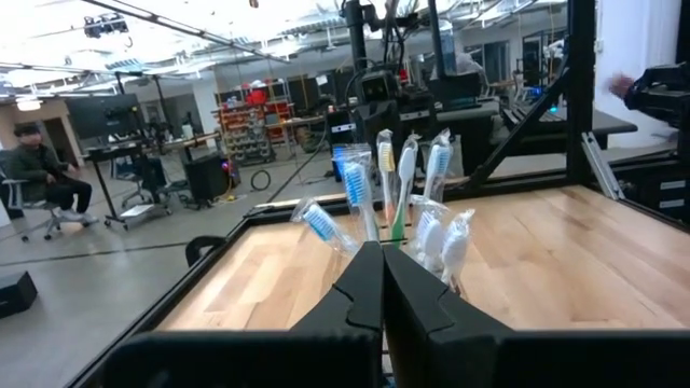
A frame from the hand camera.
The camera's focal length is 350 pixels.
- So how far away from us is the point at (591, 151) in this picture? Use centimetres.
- Approx. 65.8 centimetres
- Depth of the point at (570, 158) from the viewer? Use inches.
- Approx. 27.6 inches
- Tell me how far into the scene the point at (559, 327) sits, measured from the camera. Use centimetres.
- Approx. 36.2 centimetres
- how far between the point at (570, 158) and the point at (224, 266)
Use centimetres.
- Approx. 70.0 centimetres
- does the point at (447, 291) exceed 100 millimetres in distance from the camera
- No
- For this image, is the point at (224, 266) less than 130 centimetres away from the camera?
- Yes
